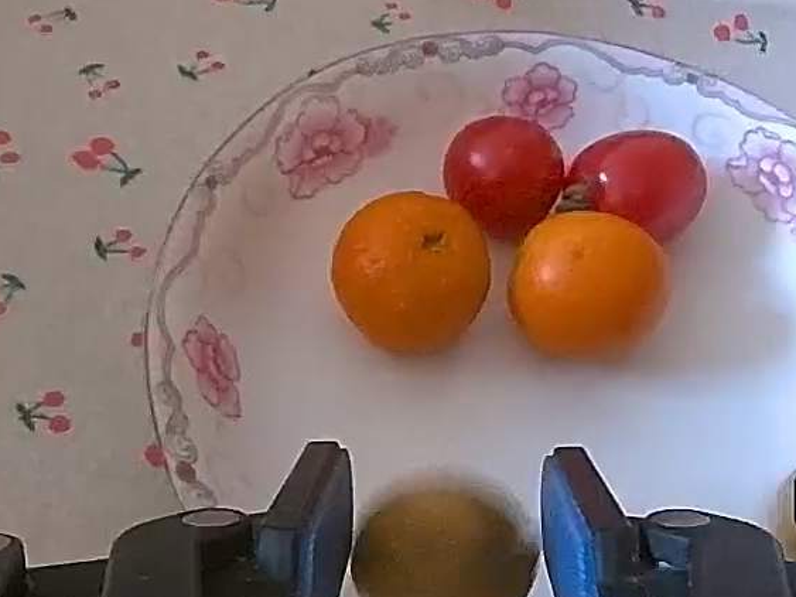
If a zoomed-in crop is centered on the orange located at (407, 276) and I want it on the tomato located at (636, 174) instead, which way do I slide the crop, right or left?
Right.
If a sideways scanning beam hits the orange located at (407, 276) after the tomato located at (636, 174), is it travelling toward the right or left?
Left.
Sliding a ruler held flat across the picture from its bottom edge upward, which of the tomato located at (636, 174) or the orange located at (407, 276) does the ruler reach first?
The orange.
